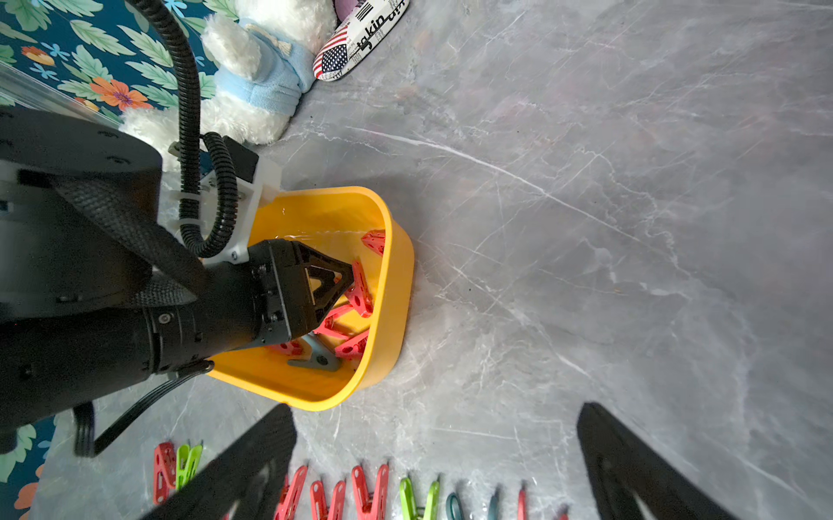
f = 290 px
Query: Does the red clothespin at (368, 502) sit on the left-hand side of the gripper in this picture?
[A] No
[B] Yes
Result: [B] Yes
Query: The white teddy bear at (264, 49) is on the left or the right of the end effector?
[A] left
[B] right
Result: [A] left
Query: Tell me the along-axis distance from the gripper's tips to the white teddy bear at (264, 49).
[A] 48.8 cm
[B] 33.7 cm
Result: [B] 33.7 cm
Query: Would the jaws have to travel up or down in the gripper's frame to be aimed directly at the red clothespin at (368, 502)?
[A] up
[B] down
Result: [B] down
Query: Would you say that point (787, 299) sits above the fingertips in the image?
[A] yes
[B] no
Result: [A] yes
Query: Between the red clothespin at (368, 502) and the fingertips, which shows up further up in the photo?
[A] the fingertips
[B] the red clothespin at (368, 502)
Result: [A] the fingertips
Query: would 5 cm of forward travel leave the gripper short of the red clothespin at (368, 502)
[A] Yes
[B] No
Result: [A] Yes
